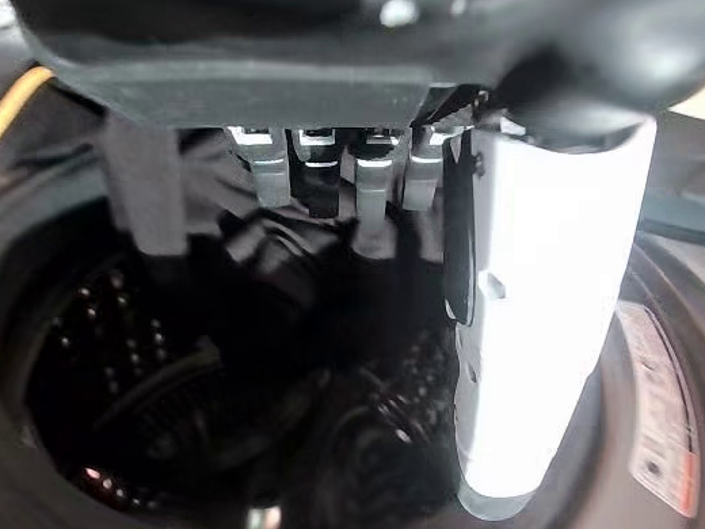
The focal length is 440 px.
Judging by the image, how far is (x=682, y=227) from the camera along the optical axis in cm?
31.5

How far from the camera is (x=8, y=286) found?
0.257 m

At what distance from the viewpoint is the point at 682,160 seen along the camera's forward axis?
309 mm

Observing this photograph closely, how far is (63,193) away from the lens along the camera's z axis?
1.002 ft

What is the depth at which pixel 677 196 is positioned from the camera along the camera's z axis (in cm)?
31.1
